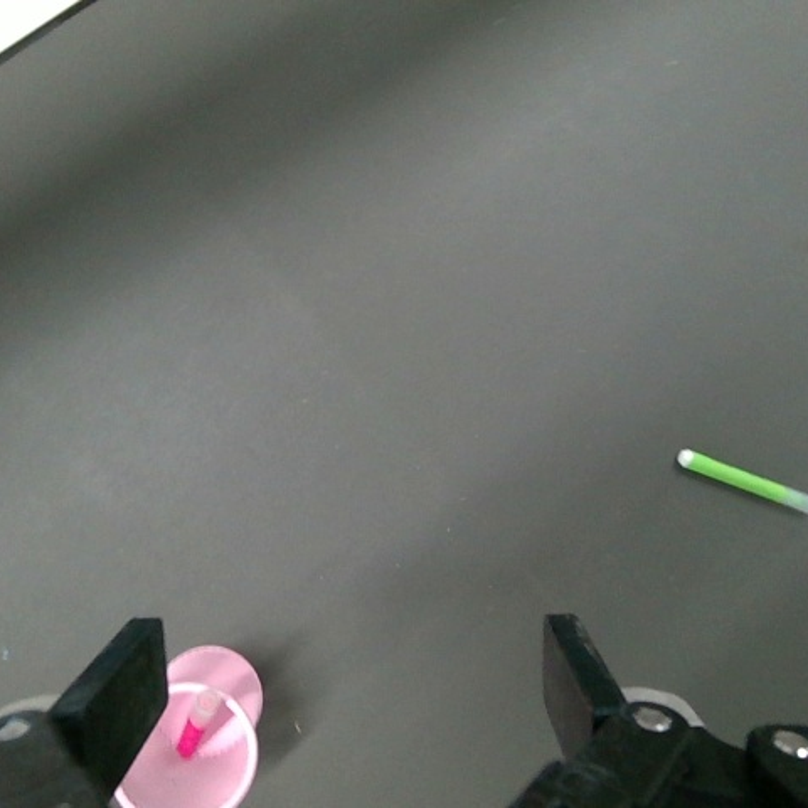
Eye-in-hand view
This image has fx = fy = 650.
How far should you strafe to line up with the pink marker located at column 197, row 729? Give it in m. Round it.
Left: 0.14 metres.

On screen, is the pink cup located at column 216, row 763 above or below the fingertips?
Below.

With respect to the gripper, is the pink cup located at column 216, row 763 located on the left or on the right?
Left.

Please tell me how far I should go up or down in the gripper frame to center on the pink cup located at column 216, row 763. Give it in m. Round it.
Down: 0.21 metres.

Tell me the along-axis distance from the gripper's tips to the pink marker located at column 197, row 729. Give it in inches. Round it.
12 inches.

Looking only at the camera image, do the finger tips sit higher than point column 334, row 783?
Yes.

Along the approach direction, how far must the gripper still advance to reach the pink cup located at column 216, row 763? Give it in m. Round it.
0.28 metres.

